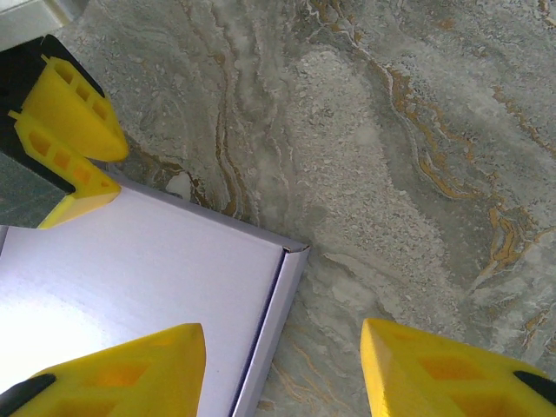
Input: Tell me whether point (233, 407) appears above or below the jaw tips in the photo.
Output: Below
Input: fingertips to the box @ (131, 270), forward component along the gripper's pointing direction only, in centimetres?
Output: About 9.0 centimetres
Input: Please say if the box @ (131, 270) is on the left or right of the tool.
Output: Left
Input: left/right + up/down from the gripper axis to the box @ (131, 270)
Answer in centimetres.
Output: Left: 8.5 centimetres; down: 4.2 centimetres
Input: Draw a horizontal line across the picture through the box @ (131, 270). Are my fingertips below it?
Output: Yes
